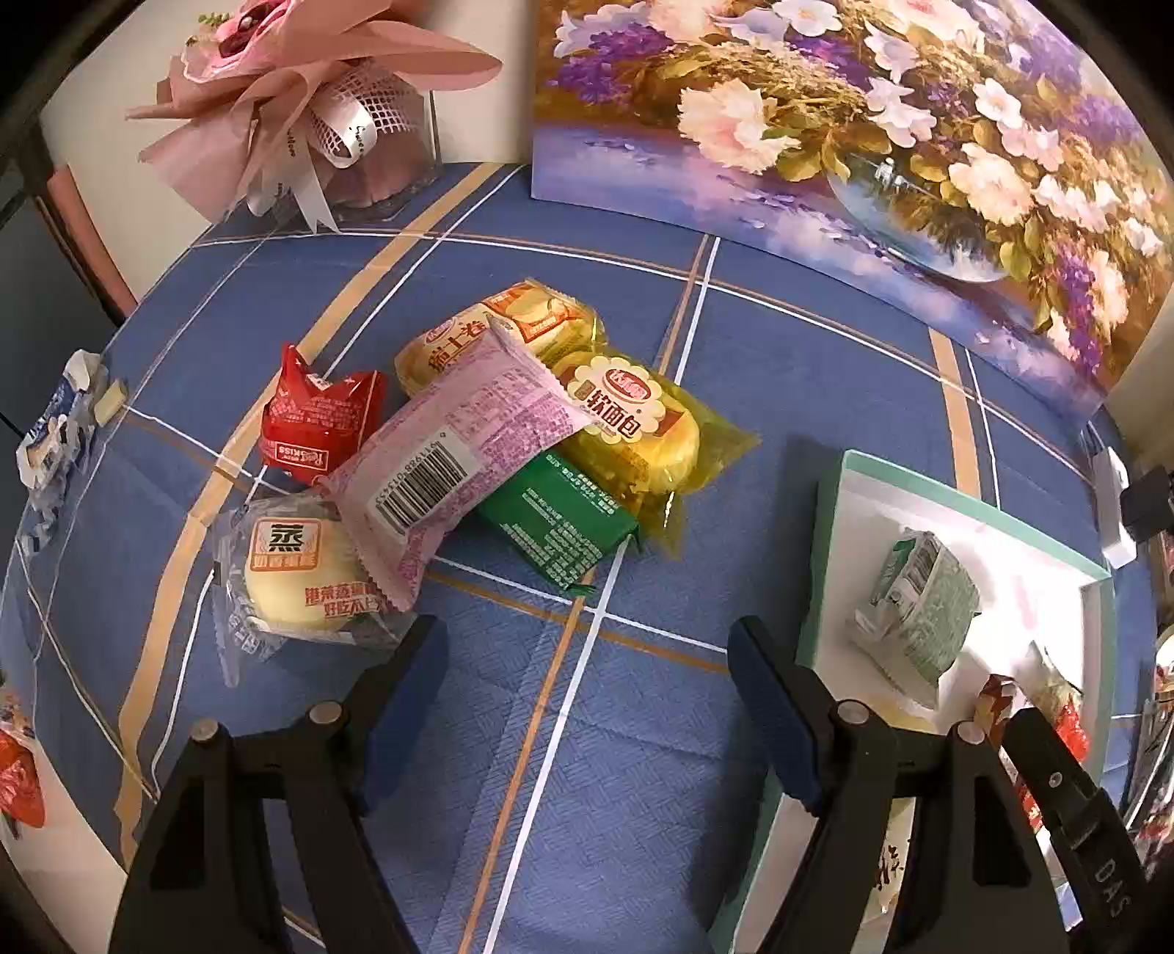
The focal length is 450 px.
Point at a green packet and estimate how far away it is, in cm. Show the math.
Location: (564, 525)
Opposite edges: (526, 558), (594, 483)
Apparent size = √((594 - 526)² + (558 - 483)²) = 101 px
Physical size ≈ 4.0 cm
Distance from the camera = focal length × physical size / apparent size = 450 × 4.0 / 101 = 17.8 cm
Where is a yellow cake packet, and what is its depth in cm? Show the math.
Location: (654, 445)
Opposite edges: (596, 482), (666, 378)
Apparent size = √((666 - 596)² + (482 - 378)²) = 125 px
Physical size ≈ 5.2 cm
Distance from the camera = focal length × physical size / apparent size = 450 × 5.2 / 125 = 18.7 cm
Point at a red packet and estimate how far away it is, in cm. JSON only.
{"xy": [315, 422], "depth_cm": 16.8}
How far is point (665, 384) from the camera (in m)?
0.18
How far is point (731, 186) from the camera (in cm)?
25.9
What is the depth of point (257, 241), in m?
0.32
